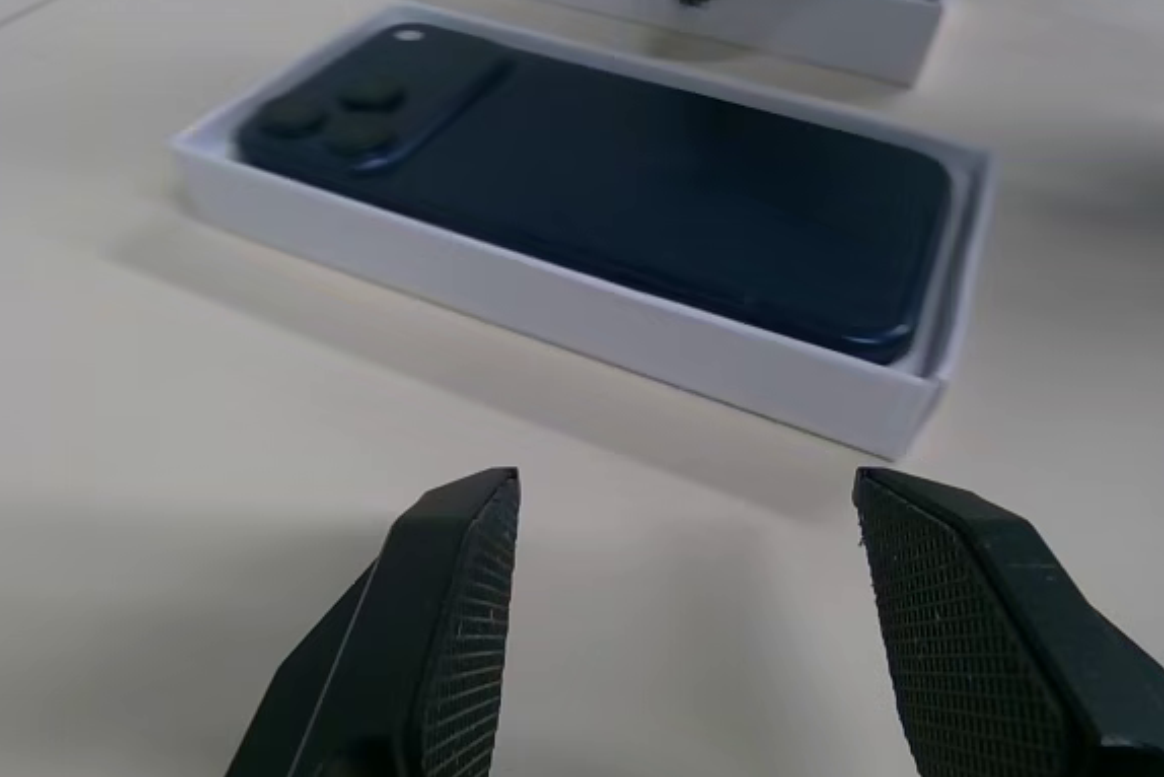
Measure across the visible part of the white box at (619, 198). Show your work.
Physical size ≈ 15.9 cm
Edge pixels: (271, 80), (966, 316)
Size in the image = √((966 − 271)² + (316 − 80)²) = 734 px
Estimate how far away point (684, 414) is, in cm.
14.7
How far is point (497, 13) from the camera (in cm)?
24.6
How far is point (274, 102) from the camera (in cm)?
17.4
